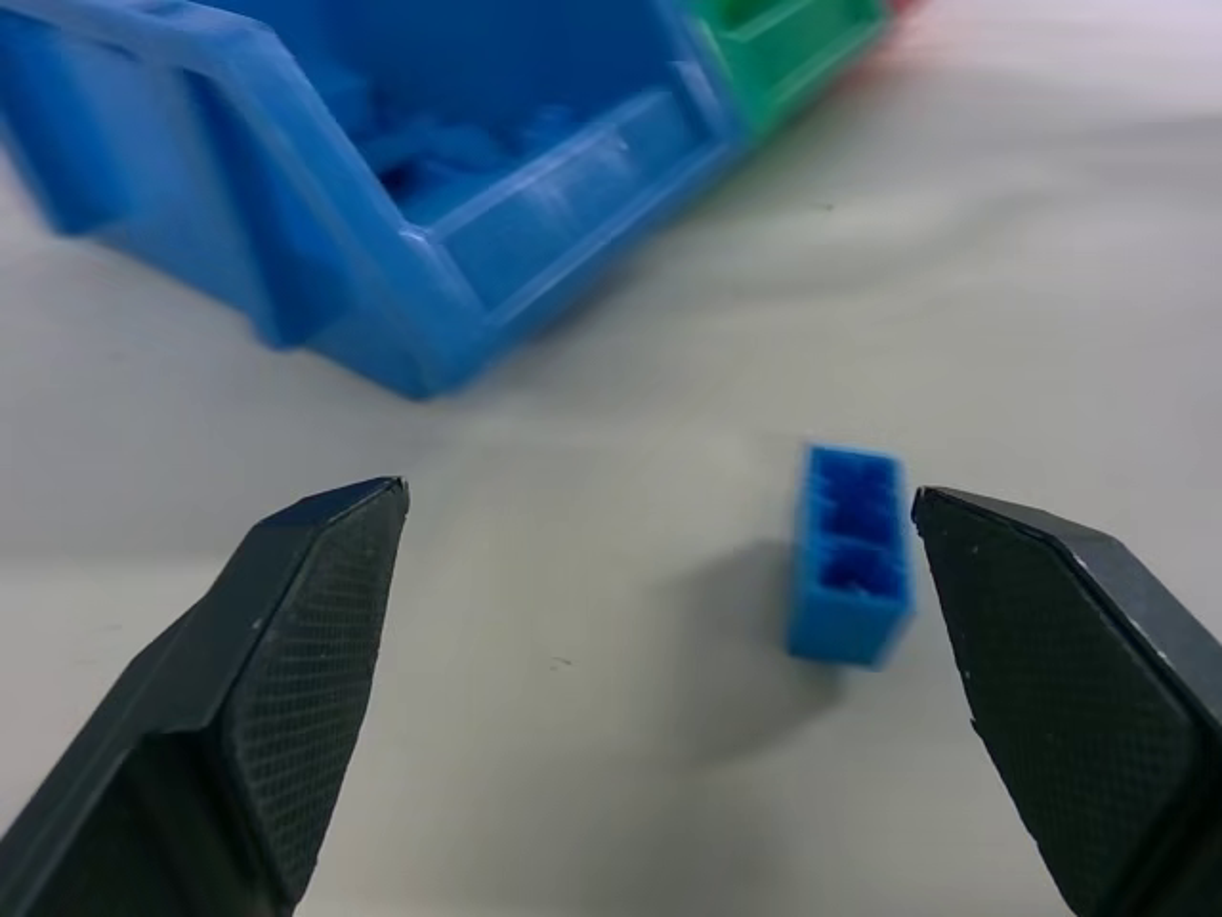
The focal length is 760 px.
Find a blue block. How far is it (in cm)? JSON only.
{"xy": [850, 562], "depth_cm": 12.2}
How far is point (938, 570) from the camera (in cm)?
9.8
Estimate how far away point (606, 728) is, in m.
0.123
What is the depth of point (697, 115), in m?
0.201
